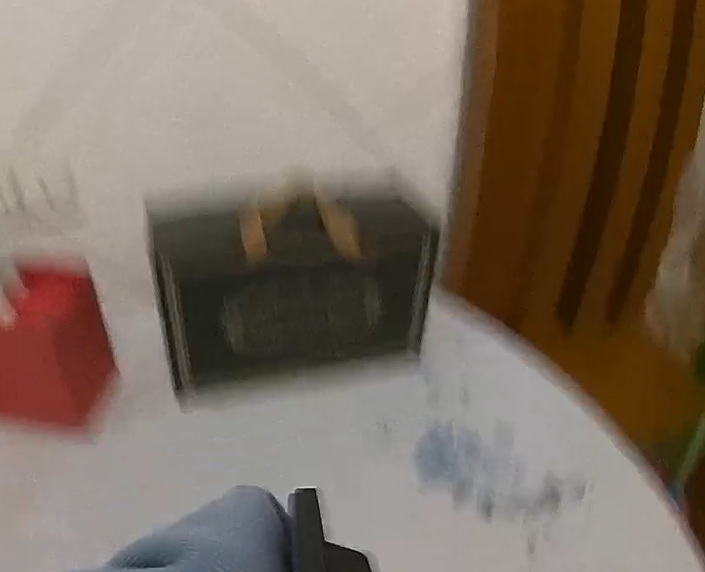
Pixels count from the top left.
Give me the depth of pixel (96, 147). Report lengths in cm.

67.3 centimetres.

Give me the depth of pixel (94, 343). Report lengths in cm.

49.7 centimetres.

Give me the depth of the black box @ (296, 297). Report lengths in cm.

51.4 centimetres.

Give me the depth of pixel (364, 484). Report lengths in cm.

46.5 centimetres.

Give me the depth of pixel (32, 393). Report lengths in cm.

45.0 centimetres.

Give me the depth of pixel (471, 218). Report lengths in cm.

84.5 centimetres.

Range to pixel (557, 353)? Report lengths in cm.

99.2 centimetres.

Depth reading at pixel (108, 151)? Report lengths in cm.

68.4 centimetres.

